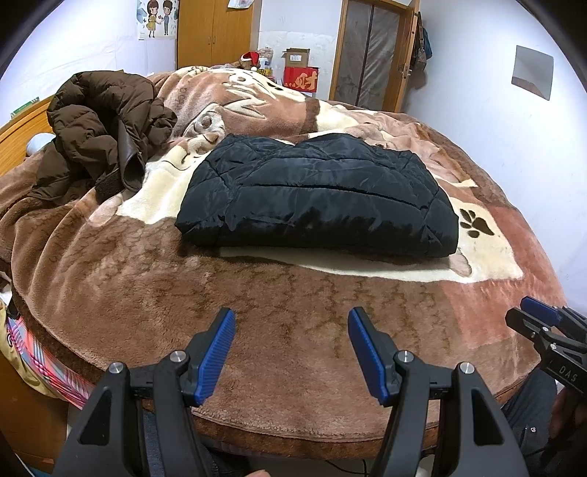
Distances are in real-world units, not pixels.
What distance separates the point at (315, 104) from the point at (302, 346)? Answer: 0.824m.
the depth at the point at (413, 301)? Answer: 0.304m.
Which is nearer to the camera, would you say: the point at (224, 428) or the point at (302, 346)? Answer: The point at (224, 428).
